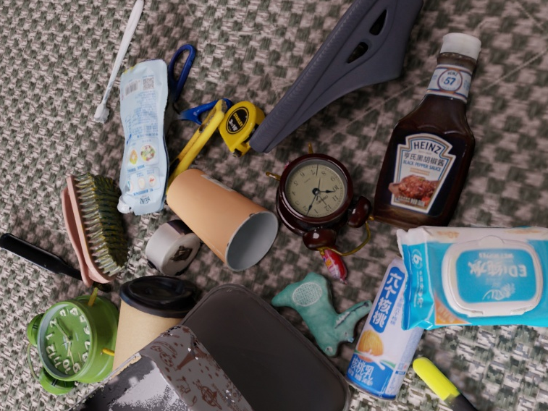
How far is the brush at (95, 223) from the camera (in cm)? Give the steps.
Edge pixels: (86, 173), (105, 283)
Actual span parallel to the image plane ≈ 14.7 cm
Apparent span = sqrt((105 - 86)^2 + (283 - 173)^2) = 112 px
Focal length ≈ 660 px
Distance = focal length * actual span / apparent span = 660 * 14.7 / 112 = 86.6 cm
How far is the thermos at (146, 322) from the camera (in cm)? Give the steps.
Edge pixels: (113, 356), (199, 290)
Actual span parallel to the image plane ≈ 12.9 cm
Apparent span = sqrt((199 - 113)^2 + (356 - 290)^2) = 108 px
Distance = focal length * actual span / apparent span = 660 * 12.9 / 108 = 78.8 cm
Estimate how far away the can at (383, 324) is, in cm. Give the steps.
Edge pixels: (402, 261), (354, 386)
Actual span parallel to the image plane ≈ 13.1 cm
Apparent span = sqrt((402 - 354)^2 + (386 - 261)^2) = 134 px
Distance = focal length * actual span / apparent span = 660 * 13.1 / 134 = 64.5 cm
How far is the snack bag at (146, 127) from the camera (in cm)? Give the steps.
Edge pixels: (146, 60), (143, 214)
Actual span parallel to the image plane ≈ 19.5 cm
Apparent span = sqrt((146 - 143)^2 + (214 - 60)^2) = 154 px
Distance = focal length * actual span / apparent span = 660 * 19.5 / 154 = 83.6 cm
